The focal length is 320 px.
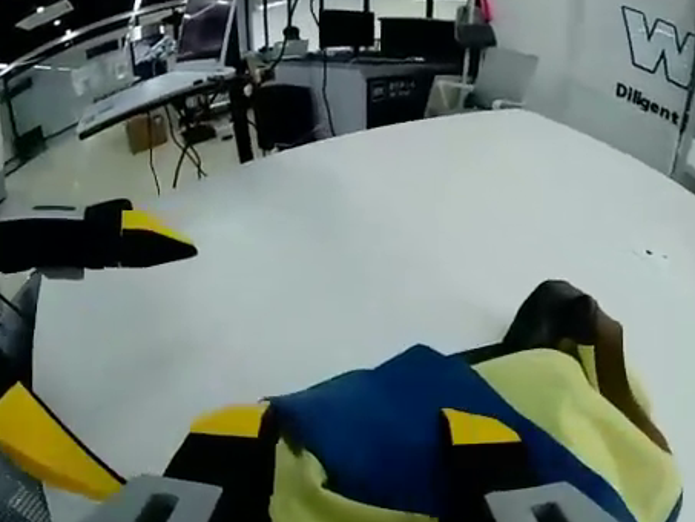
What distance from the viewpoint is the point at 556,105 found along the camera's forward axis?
1.789 meters

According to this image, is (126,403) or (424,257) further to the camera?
(424,257)

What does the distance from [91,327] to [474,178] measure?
0.450 metres

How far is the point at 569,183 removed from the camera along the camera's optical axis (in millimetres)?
403

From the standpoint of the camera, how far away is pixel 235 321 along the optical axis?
21.2 cm

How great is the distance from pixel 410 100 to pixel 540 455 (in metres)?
2.342

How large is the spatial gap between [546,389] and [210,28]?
636 millimetres

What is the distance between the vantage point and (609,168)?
19.43 inches

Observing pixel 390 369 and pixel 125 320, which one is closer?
pixel 390 369

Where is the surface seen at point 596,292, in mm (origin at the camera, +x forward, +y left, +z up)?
(225, -220, -27)

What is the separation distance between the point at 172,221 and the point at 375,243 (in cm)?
22.2

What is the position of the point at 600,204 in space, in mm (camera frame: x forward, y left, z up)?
(354, -359, 81)

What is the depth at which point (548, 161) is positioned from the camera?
468 mm

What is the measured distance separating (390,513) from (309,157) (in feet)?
1.424

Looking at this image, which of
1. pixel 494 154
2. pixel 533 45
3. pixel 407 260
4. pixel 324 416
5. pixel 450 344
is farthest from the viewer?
pixel 533 45

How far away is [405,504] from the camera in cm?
8.1

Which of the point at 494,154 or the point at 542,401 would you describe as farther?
the point at 494,154

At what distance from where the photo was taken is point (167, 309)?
8.66 inches

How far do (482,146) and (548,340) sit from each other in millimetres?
434

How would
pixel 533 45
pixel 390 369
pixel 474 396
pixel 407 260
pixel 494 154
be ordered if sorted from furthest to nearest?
pixel 533 45 > pixel 494 154 > pixel 407 260 > pixel 390 369 > pixel 474 396

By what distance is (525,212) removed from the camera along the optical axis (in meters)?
0.326

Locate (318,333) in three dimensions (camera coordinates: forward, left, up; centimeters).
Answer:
(20.5, 1.9, -4.7)

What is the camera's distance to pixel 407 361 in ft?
0.568
